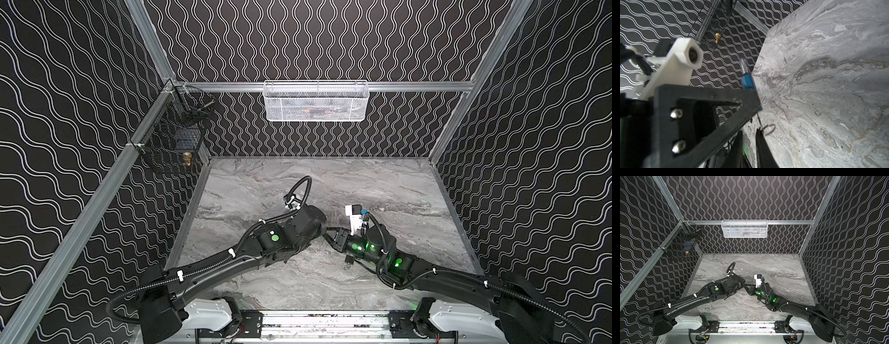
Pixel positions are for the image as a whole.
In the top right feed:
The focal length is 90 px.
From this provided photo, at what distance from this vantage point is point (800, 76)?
0.312 metres

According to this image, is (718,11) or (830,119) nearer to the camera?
(830,119)

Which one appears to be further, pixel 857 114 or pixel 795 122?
pixel 795 122

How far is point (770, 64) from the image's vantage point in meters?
0.506

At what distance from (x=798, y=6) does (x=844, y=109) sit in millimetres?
553

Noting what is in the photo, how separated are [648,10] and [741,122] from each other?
2.421ft

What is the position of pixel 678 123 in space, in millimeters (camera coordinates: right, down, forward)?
(-51, 28, 67)

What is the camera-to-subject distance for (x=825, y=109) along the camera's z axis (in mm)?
221

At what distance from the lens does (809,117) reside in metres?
0.243

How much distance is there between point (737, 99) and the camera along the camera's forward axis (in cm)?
7.9

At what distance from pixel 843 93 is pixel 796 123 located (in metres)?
0.129

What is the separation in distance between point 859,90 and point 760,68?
428 mm

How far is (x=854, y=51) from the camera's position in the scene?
0.710 feet

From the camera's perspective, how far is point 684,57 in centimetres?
11.3

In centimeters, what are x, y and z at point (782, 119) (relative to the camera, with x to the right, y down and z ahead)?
(10.7, 11.6, 31.0)

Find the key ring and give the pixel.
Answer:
[770,128]

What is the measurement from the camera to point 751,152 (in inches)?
14.60

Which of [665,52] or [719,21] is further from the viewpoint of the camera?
[719,21]
